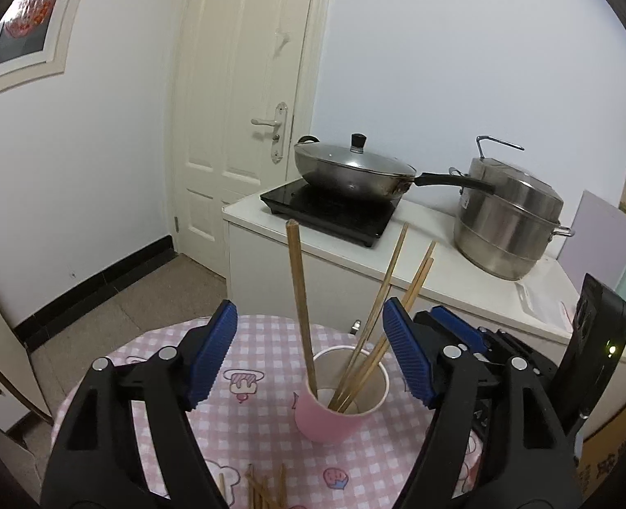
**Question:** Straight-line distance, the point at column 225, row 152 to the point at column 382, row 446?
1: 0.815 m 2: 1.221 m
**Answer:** 2

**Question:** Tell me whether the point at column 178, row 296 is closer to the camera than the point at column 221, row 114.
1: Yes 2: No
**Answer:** 2

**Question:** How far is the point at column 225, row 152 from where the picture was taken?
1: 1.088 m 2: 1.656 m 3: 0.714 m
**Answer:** 1

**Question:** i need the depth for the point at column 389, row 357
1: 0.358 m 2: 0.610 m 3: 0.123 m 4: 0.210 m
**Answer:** 1

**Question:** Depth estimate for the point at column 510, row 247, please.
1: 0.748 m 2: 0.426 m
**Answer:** 2

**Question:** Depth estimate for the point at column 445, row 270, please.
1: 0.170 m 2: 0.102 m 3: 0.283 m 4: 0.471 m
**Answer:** 4

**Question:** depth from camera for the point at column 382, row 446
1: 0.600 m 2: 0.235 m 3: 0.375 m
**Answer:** 2

